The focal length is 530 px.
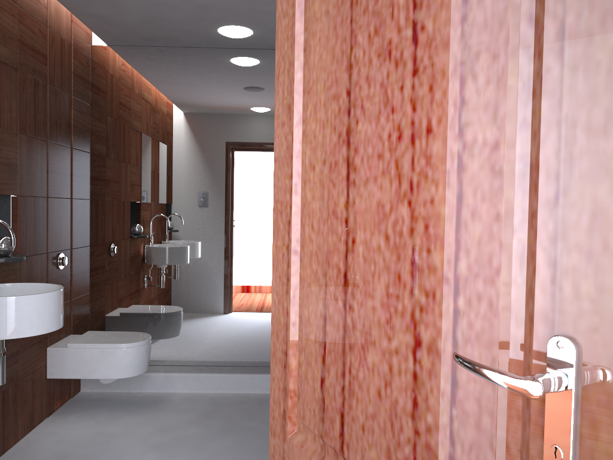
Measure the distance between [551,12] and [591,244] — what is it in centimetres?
20

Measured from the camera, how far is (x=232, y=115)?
3635mm

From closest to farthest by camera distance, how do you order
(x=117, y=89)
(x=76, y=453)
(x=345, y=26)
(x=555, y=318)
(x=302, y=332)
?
(x=555, y=318) → (x=345, y=26) → (x=302, y=332) → (x=76, y=453) → (x=117, y=89)

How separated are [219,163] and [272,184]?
1.27 ft

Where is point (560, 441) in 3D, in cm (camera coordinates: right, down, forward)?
(21, 17, 43)

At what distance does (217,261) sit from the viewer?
3.67 metres

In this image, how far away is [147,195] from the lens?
3.64m

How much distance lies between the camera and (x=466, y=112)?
0.54 m

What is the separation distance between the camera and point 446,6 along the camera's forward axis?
22.5 inches

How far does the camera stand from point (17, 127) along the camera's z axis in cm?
269

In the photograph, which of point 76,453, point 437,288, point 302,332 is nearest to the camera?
point 437,288

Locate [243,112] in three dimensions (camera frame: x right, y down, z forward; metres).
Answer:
(-0.43, -0.81, 3.63)

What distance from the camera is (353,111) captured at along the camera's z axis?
741 mm

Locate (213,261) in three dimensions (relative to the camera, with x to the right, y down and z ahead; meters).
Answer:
(-0.64, 0.22, 3.67)

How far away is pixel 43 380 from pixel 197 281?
1105mm

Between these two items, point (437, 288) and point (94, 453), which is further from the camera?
point (94, 453)

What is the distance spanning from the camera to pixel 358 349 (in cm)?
73

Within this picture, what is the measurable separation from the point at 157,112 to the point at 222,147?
1.65ft

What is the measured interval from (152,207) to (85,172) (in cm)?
48

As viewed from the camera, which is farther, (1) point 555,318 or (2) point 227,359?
(2) point 227,359

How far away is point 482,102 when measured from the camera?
0.52 metres

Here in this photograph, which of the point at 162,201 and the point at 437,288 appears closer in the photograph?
the point at 437,288

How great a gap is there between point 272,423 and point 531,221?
0.69 m
